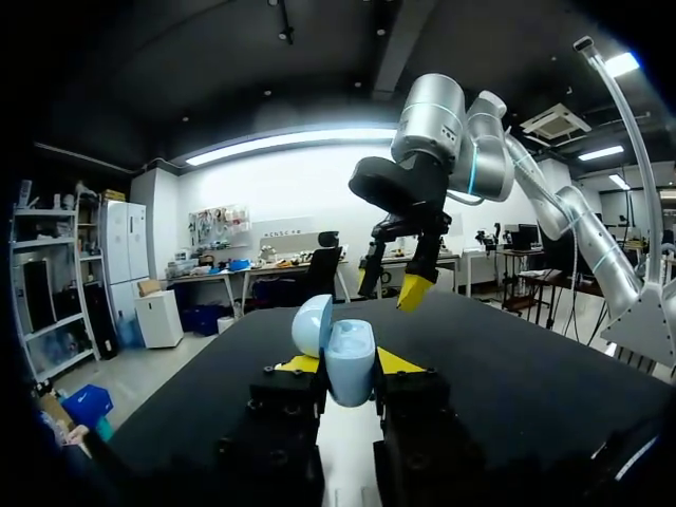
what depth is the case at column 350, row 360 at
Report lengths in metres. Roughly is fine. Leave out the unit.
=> 0.1
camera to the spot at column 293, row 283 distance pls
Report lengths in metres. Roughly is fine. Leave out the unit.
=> 2.2
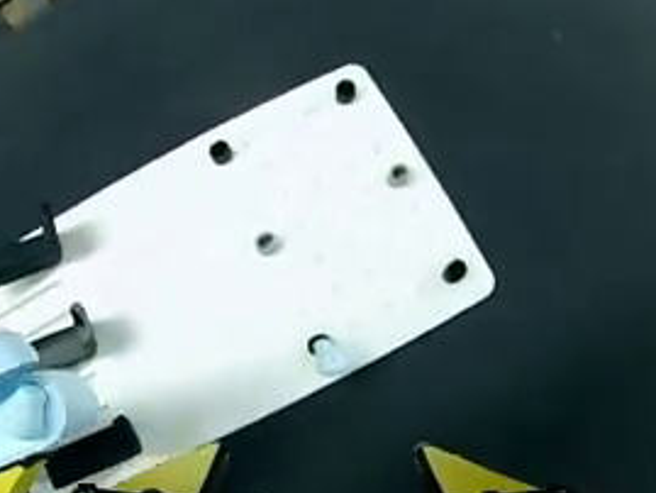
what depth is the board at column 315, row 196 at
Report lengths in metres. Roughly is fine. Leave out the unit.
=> 0.3
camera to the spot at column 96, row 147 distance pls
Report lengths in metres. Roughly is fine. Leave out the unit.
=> 0.3
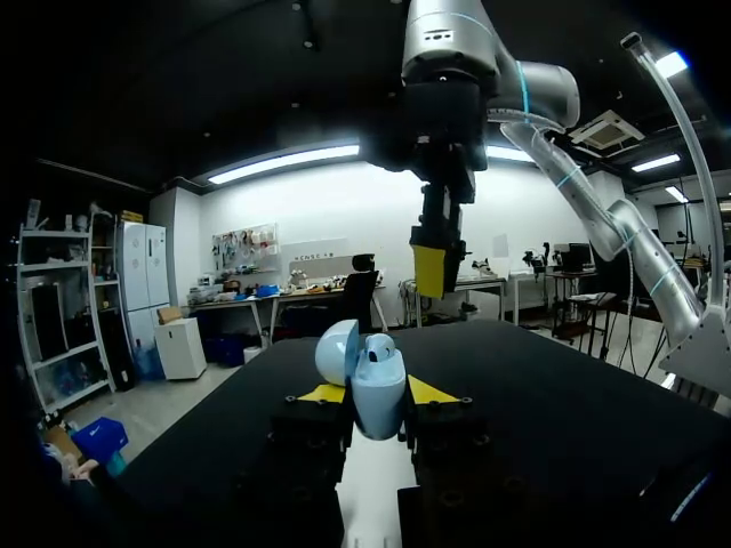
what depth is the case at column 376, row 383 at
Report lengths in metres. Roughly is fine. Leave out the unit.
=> 0.1
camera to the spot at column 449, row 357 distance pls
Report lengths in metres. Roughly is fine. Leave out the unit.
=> 0.5
